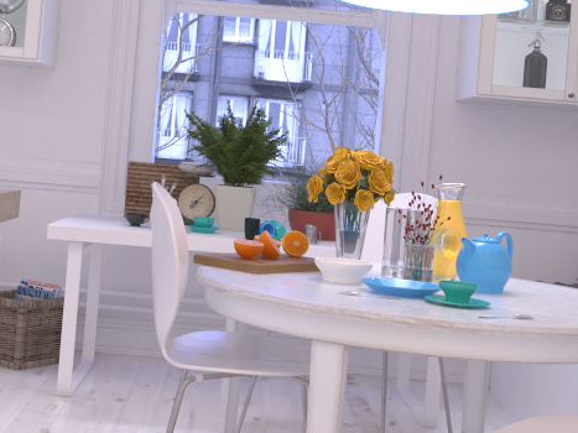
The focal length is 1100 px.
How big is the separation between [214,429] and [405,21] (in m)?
2.14

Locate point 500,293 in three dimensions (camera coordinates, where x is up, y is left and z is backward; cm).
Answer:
(-19, -53, -284)

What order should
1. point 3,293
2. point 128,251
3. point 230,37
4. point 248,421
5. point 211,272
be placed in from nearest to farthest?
point 211,272, point 248,421, point 3,293, point 128,251, point 230,37

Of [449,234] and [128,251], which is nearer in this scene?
[449,234]

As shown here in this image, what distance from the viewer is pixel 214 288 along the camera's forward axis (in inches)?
101

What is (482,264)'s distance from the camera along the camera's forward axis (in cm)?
279

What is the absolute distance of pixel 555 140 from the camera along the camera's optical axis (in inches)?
196

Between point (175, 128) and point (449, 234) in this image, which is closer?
point (449, 234)

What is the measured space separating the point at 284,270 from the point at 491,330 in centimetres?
74

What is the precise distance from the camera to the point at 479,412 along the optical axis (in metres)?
3.29

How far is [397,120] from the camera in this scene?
4.97m

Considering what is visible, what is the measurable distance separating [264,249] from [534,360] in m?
0.88

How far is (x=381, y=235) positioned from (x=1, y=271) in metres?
1.98

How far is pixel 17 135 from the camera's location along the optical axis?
15.9 feet

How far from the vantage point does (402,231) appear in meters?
3.06

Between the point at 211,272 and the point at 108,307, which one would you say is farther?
the point at 108,307

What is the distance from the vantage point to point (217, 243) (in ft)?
12.8

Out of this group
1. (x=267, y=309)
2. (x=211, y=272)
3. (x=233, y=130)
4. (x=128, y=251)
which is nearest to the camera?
(x=267, y=309)

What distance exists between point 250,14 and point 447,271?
2347 mm

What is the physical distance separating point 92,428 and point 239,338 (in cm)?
92

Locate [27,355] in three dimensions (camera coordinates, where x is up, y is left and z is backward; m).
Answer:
(-0.56, 1.04, -4.39)

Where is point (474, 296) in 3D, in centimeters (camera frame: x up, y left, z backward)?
(-19, -45, -273)

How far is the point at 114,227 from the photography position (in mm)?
4019
